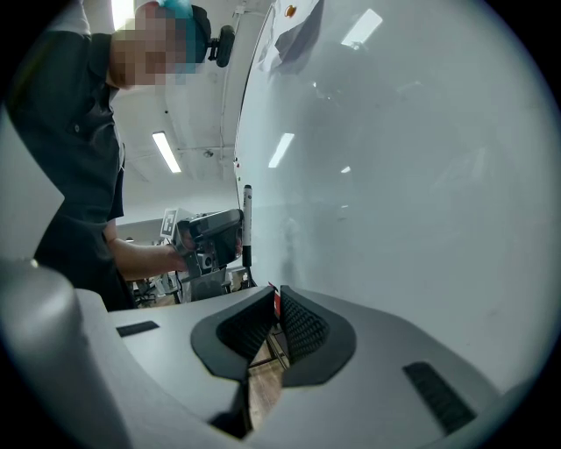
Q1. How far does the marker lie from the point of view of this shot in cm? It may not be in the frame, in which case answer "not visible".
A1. The depth is 21.9 centimetres.

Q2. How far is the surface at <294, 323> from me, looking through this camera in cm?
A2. The surface at <294, 323> sits about 8.1 centimetres away.

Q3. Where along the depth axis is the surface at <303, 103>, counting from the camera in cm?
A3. That's 13.9 centimetres.

